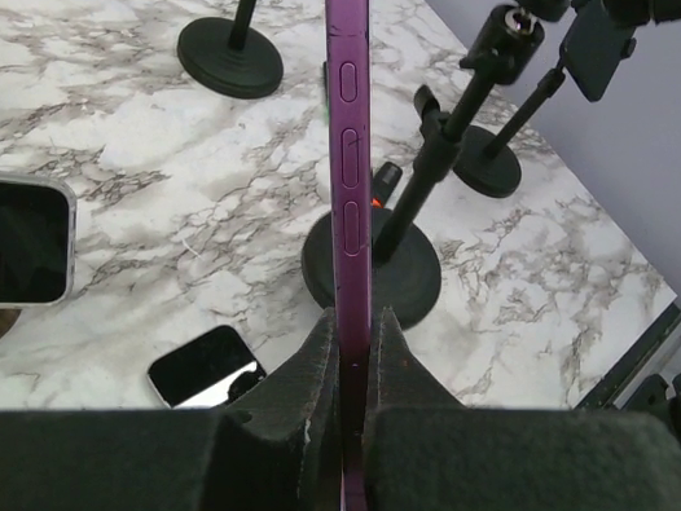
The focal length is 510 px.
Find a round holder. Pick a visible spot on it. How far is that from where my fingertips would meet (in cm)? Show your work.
Where the fingertips would meet: pixel (361, 320), depth ≈ 14.9 cm
Round holder: pixel (249, 71), depth ≈ 53.4 cm
Forward = object depth - fingertip depth = 53.4 - 14.9 = 38.5 cm
Right of the fingertips ≈ -13.7 cm
Down from the fingertips ≈ -21.4 cm
Total distance = √(forward² + right² + down²) = √(38.5² + (-13.7)² + (-21.4)²) = 46.1 cm
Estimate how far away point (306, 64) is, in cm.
61.5
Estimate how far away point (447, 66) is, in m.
0.765
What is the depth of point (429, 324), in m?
0.486
